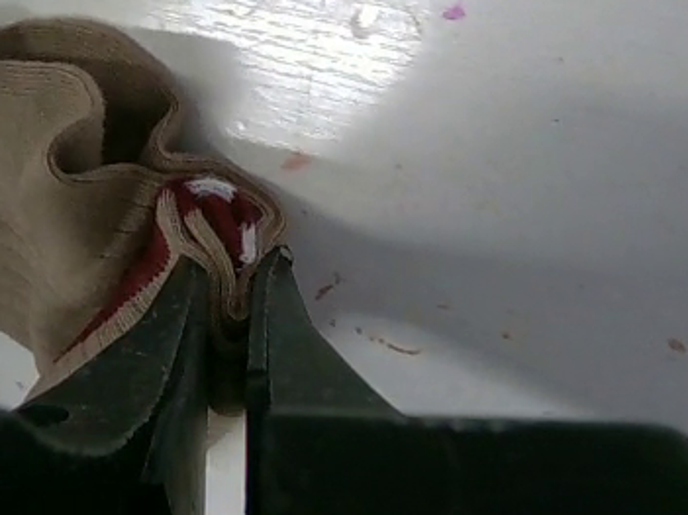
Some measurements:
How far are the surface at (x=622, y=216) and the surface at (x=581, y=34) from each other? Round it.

They're about 3 centimetres apart.

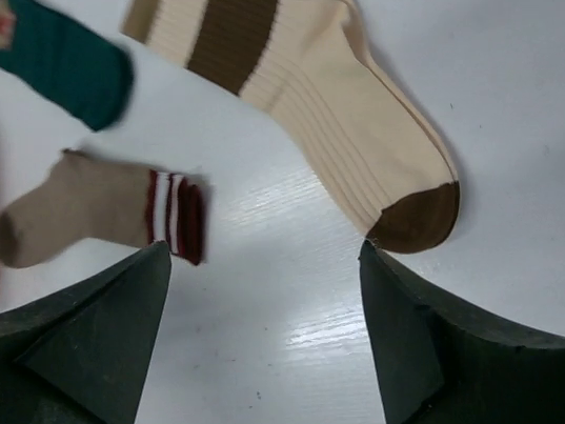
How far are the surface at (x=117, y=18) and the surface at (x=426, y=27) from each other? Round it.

They're about 28 centimetres apart.

